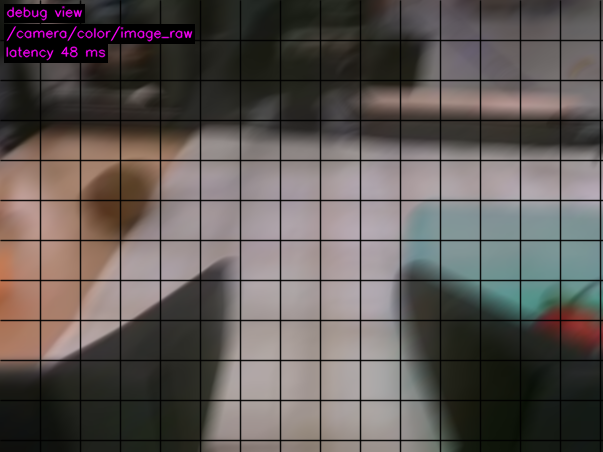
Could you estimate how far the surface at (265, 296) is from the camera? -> Maybe 29.5 cm.
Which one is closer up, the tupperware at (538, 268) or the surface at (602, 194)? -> It looks like the tupperware at (538, 268) is nearer.
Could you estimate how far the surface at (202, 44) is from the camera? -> Looks like 22.5 cm.
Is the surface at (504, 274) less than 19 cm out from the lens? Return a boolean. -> False
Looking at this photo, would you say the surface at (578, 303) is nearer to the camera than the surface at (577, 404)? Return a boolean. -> False
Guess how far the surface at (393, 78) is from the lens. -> 230.4 cm.
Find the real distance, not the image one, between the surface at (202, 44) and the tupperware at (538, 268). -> It comes to 27.1 cm.
